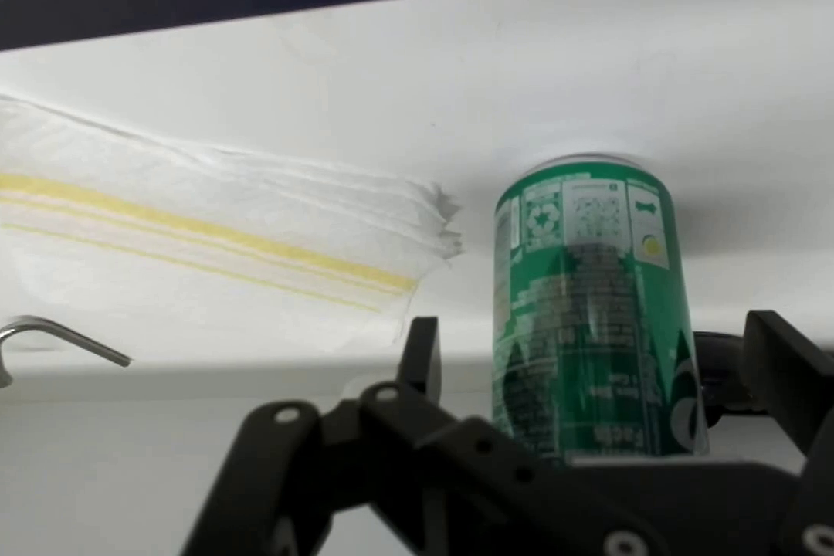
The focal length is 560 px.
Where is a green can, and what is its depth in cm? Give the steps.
Position in the image: (591, 293)
Edge pixels: (492, 312), (687, 301)
Span in the image = √((687 - 492)² + (312 - 301)²) = 195 px
Real span ≈ 5.5 cm
Depth = focal length · real span / span in the image = 560 · 5.5 / 195 = 15.8 cm
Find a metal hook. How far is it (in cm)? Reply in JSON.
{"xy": [62, 332], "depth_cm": 30.8}
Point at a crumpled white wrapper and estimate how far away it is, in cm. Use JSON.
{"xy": [193, 239], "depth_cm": 21.4}
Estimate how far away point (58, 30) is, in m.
0.14
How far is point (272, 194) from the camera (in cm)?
18.7
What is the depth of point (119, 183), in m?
0.18
